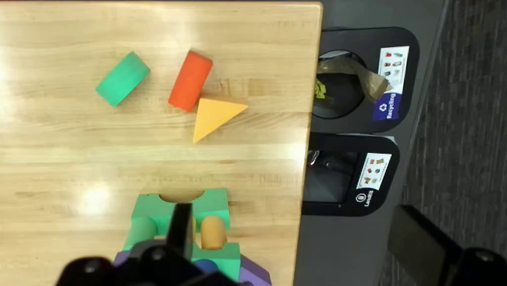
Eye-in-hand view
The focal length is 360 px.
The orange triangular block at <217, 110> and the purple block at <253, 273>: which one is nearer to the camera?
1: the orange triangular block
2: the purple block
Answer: 1: the orange triangular block
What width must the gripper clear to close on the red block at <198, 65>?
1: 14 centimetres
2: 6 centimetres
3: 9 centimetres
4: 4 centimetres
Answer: 4: 4 centimetres
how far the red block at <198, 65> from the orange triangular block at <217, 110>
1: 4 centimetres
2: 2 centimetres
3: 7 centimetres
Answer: 3: 7 centimetres
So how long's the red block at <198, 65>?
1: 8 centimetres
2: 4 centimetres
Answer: 1: 8 centimetres
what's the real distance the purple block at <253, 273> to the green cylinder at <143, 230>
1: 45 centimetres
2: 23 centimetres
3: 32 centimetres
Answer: 2: 23 centimetres
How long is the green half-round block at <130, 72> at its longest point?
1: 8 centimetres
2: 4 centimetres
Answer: 1: 8 centimetres
